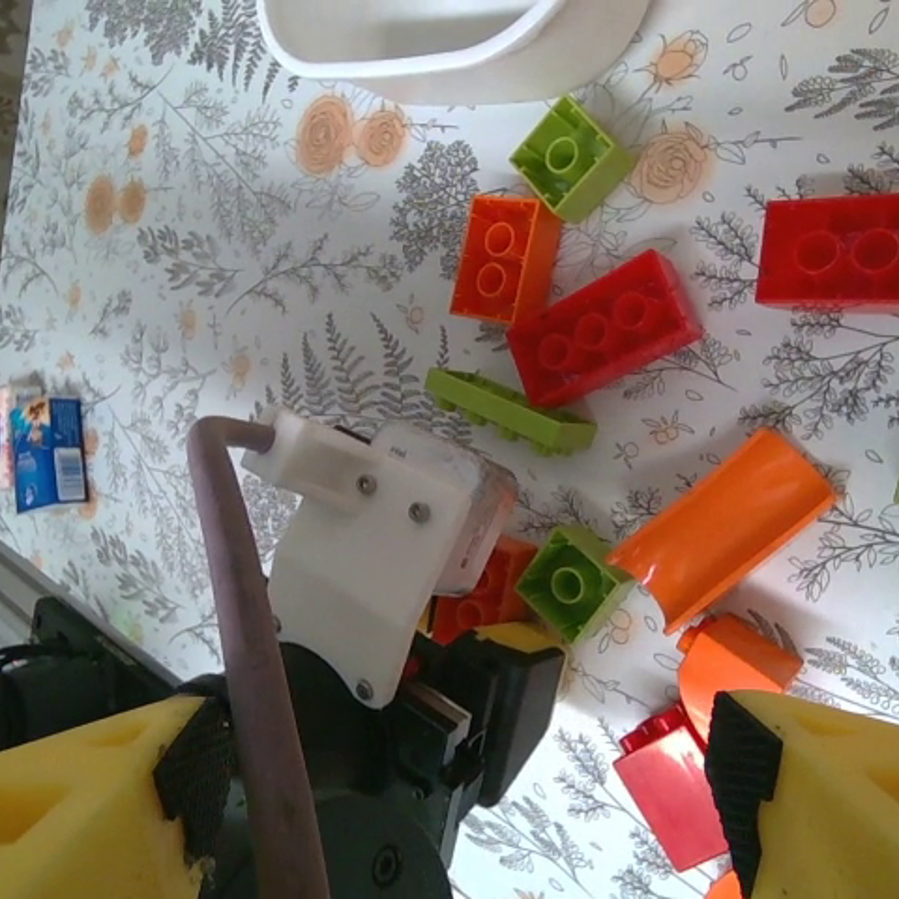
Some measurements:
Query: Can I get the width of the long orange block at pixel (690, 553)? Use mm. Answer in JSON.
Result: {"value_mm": 31}
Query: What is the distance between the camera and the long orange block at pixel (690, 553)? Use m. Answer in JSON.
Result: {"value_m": 0.237}
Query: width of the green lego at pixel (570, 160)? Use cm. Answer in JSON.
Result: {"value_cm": 3.7}
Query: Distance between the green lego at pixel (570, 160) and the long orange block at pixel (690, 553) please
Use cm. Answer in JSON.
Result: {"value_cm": 15.4}
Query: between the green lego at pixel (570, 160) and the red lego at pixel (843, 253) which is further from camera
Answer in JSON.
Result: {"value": "green lego"}
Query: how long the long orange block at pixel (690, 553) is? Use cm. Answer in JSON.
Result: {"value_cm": 6.4}
